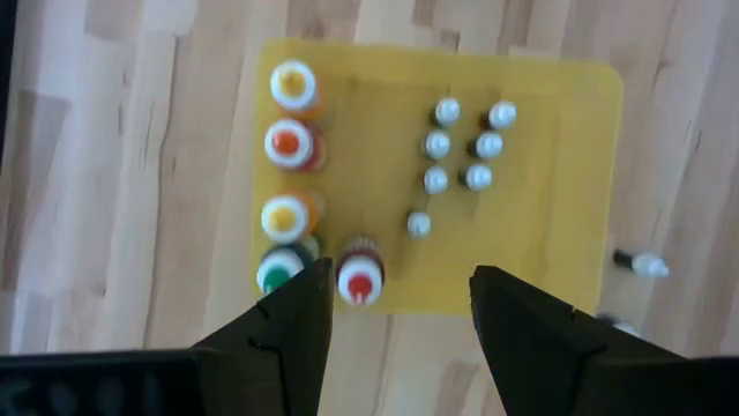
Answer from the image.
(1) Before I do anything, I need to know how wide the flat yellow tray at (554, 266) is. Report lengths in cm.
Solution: 31.6 cm.
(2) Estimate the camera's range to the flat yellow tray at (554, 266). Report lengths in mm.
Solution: 337 mm.
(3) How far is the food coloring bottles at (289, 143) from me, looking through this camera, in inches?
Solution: 8.7 in.
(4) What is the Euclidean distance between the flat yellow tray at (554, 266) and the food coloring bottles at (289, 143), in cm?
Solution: 26.0 cm.
